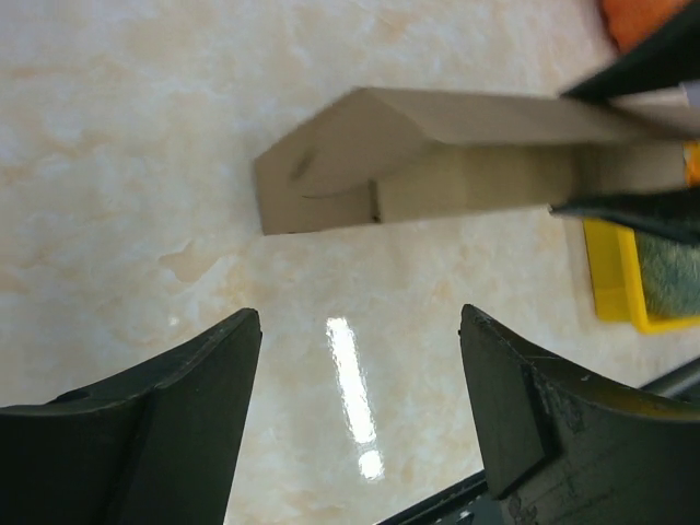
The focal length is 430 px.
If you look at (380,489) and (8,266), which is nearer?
(8,266)

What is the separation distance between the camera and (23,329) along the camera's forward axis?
27.1 cm

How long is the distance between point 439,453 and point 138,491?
1.198 feet

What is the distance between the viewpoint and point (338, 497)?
1.129 ft

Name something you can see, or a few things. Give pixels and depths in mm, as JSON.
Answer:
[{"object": "box", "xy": [438, 164], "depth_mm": 202}, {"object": "yellow tray", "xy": [613, 273], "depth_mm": 478}]

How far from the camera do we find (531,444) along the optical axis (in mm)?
86

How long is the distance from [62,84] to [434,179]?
0.278 metres

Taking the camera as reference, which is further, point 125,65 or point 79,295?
point 125,65

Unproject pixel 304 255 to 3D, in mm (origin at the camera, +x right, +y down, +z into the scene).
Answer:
(-43, -7, 360)

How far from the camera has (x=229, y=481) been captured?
0.380 feet

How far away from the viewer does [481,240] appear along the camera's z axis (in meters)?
0.446

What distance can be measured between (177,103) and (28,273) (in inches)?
6.37

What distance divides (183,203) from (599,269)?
1.490 ft

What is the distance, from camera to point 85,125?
303 mm

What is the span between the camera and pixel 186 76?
33.8 cm

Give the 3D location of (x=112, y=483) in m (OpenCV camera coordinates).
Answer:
(-0.037, 0.034, 0.064)

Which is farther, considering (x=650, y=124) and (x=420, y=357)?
(x=420, y=357)

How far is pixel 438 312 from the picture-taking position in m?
0.410
